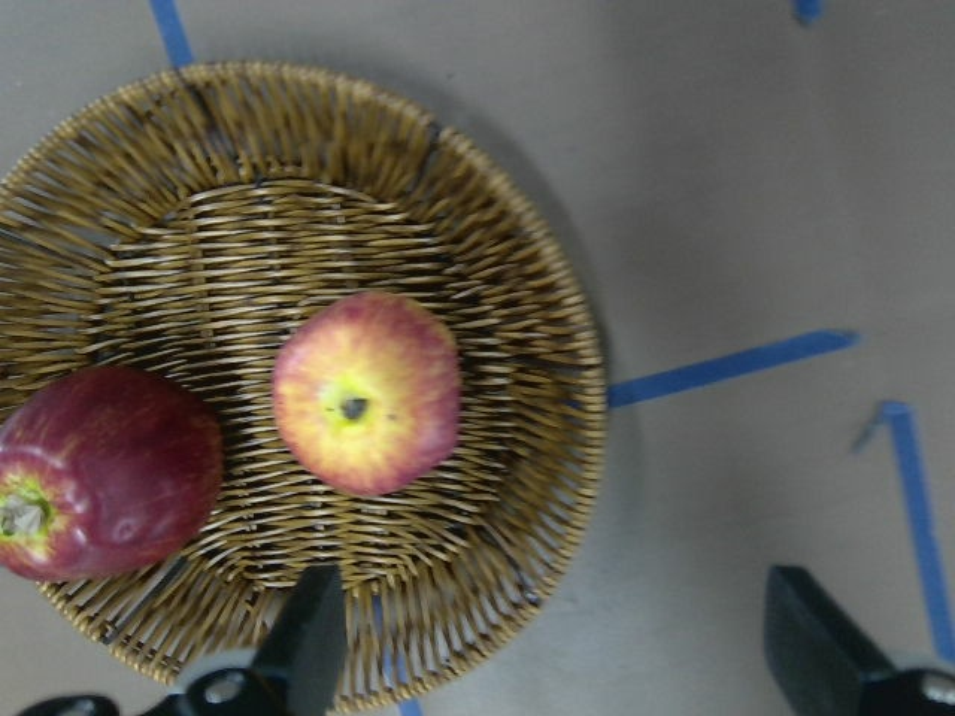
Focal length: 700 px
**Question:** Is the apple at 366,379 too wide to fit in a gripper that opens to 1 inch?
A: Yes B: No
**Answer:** A

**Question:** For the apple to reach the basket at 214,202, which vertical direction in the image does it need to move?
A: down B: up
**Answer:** B

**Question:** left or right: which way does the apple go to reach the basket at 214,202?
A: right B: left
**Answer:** B

